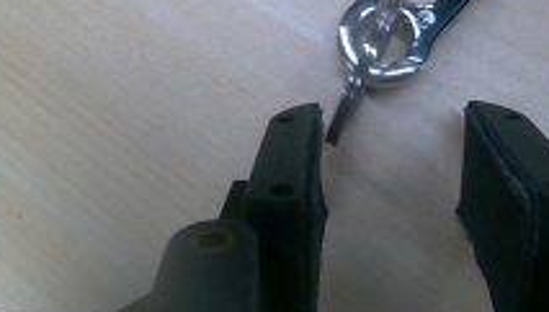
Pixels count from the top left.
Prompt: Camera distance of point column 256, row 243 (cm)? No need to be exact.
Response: Estimated at 7cm.

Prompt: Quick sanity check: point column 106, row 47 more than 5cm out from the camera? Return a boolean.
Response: true

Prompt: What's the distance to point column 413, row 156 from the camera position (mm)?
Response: Estimated at 112mm.

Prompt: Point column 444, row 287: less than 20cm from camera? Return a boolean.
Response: true

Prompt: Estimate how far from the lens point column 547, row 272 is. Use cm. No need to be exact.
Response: It's roughly 7cm from the lens.

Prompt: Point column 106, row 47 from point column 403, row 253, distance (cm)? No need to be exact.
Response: Somewhere around 8cm.

